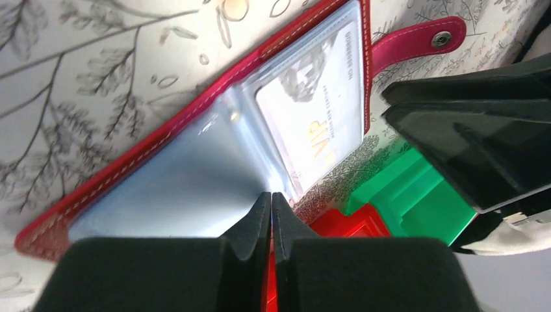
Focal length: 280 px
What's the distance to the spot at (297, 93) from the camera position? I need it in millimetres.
Estimated at 119 millimetres.
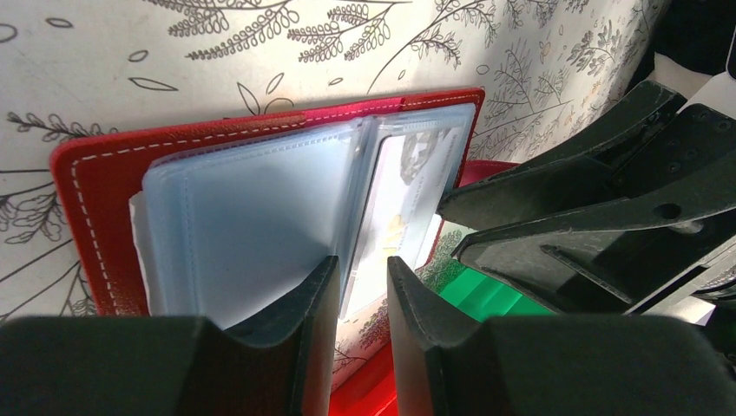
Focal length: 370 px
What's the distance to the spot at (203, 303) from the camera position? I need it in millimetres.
Estimated at 105 millimetres.
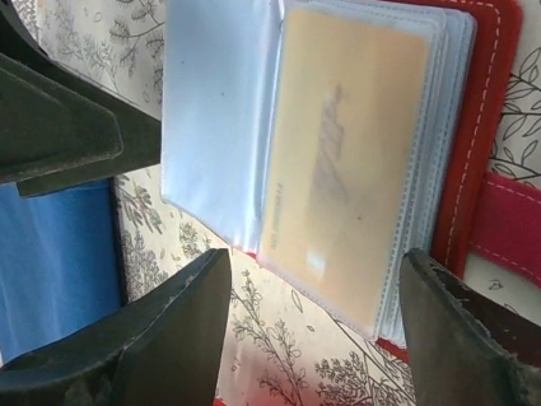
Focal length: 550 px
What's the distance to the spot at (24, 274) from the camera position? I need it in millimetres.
Estimated at 426 millimetres.
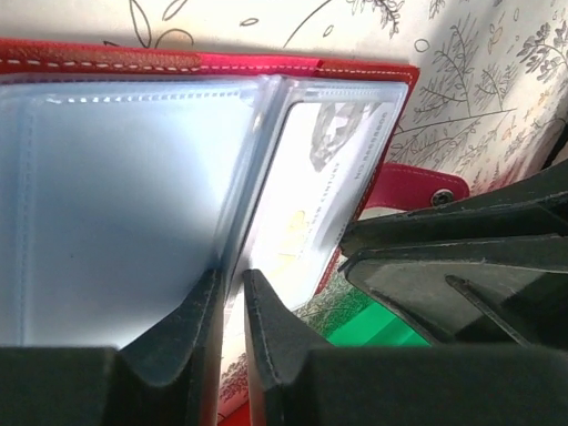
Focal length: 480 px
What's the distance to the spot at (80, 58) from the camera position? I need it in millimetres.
Estimated at 81 millimetres.
